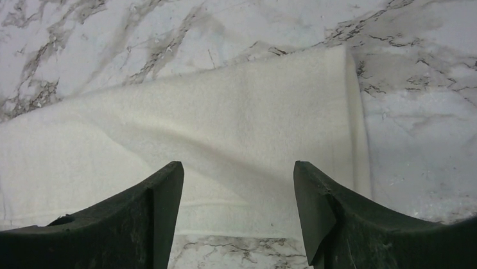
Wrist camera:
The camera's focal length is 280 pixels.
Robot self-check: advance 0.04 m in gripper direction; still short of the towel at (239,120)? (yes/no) Yes
